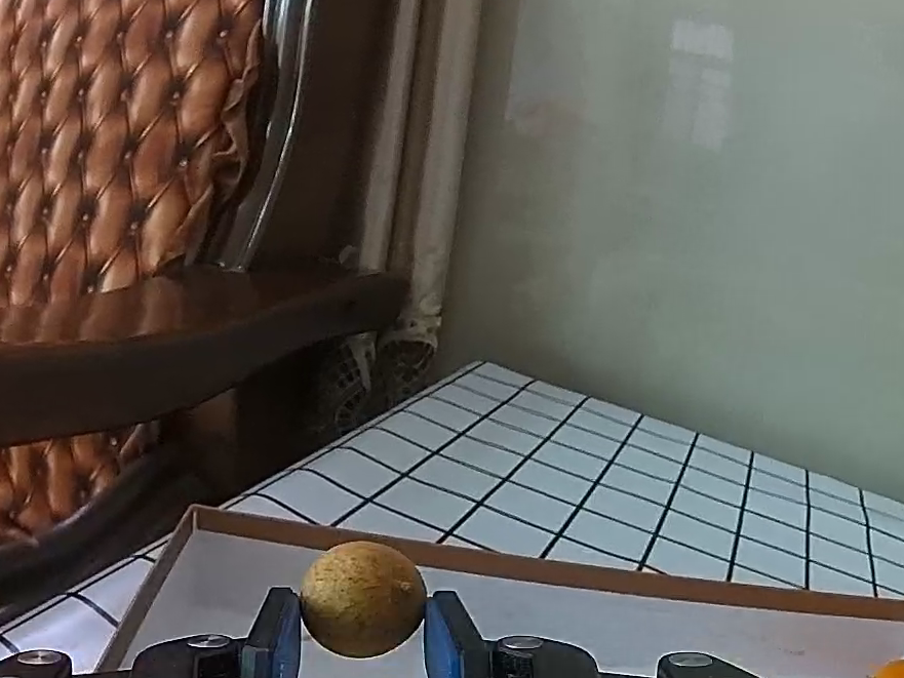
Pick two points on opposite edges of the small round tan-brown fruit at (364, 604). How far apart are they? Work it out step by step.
Real size ≈ 2.3 cm
Endpoints: (354, 540), (373, 657)
Size in pixels = √((373 - 354)² + (657 - 540)²) = 119 px
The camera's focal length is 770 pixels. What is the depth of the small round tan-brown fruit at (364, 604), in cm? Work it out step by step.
Distance from the camera = focal length · real size / size in pixels = 770 · 2.3 / 119 = 14.9 cm
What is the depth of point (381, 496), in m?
0.405
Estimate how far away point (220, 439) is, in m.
0.523
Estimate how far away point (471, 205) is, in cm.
64.8
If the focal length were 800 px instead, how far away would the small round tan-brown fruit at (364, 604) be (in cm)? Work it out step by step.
Distance from the camera = focal length · real size / size in pixels = 800 · 2.3 / 119 = 15.5 cm
